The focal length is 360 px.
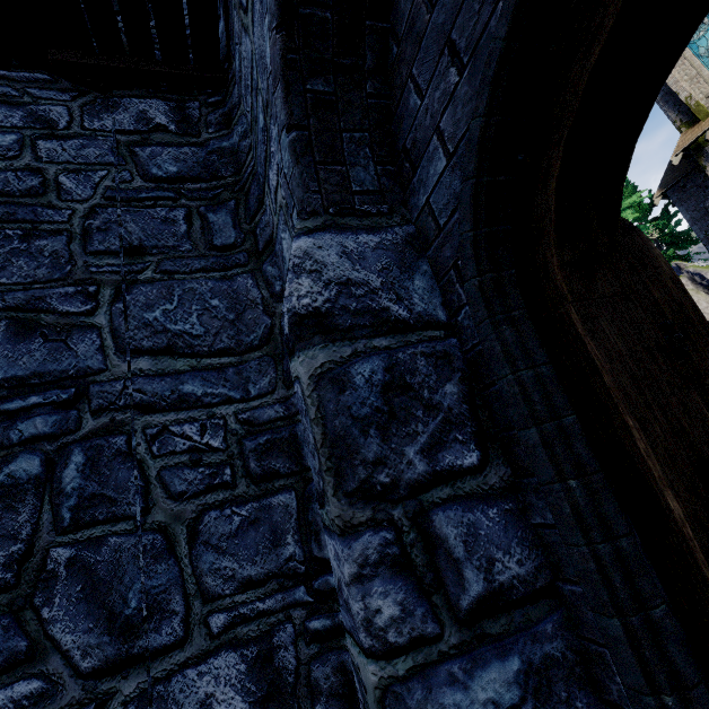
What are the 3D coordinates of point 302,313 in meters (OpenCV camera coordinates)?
(-0.23, -0.18, 1.59)

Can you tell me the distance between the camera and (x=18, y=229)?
9.78 feet

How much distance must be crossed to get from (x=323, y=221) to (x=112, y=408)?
2114 millimetres

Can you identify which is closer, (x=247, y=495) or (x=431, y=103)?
(x=431, y=103)

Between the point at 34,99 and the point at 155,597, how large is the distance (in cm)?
457

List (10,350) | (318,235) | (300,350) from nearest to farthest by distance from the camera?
(300,350) < (318,235) < (10,350)

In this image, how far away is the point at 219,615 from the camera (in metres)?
2.34

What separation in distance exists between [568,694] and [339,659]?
159 cm

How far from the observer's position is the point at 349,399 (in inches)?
57.2

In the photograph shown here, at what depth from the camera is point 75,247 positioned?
304cm

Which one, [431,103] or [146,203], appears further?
[146,203]

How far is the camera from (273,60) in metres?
1.81

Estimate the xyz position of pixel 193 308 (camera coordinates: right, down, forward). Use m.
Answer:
(-1.38, -0.39, 3.10)

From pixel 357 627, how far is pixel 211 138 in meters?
4.44

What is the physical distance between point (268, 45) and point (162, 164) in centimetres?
229

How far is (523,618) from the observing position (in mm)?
1287

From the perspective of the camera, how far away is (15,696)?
199 cm

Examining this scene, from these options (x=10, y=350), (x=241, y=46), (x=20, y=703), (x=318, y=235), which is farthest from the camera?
(x=241, y=46)

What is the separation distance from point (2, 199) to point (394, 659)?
427 centimetres

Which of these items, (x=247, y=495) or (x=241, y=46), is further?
(x=241, y=46)

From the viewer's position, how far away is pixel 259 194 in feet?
10.9

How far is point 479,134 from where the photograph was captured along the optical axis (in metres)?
1.21

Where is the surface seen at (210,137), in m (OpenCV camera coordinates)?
(-1.54, -2.33, 3.87)
